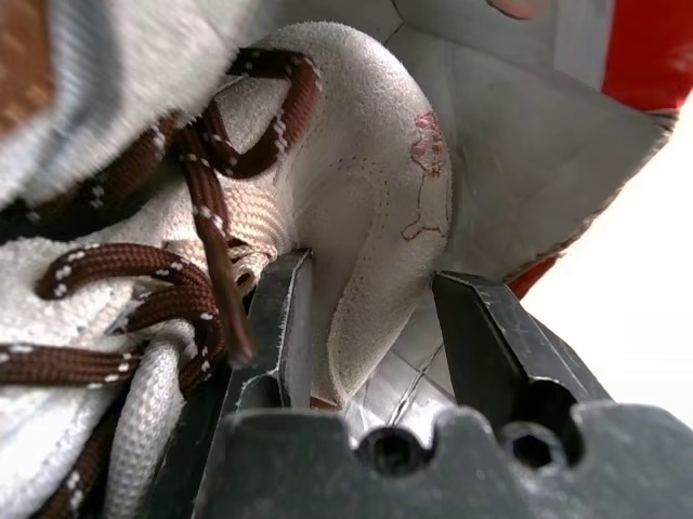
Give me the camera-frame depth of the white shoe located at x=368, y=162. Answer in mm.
about 95 mm
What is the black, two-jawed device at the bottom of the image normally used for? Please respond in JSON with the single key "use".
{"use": "gripping and holding objects"}
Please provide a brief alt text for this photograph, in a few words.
Gripper jaws around a pale laced shoe
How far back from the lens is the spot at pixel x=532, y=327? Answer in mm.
about 71 mm
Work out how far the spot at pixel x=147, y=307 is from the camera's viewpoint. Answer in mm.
about 66 mm
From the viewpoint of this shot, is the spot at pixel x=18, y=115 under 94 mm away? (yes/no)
yes
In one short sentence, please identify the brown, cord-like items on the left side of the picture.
They are brown shoelaces with white flecks.
